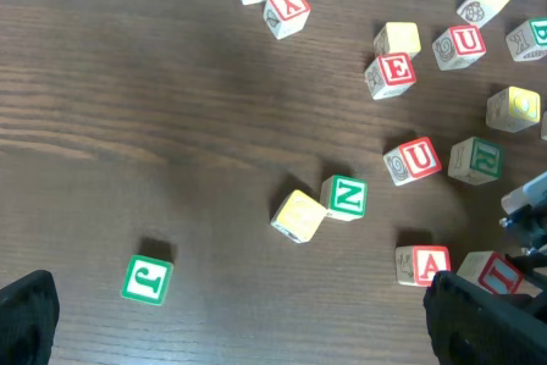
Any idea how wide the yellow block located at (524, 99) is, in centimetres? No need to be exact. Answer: 3 cm
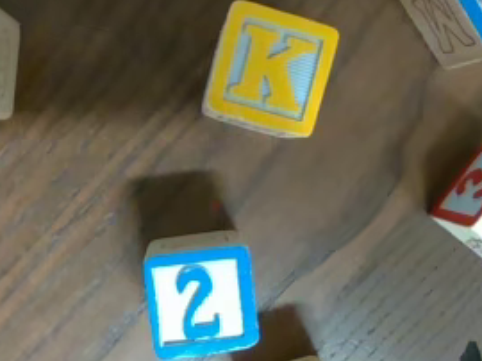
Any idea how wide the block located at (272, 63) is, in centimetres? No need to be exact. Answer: 3 cm
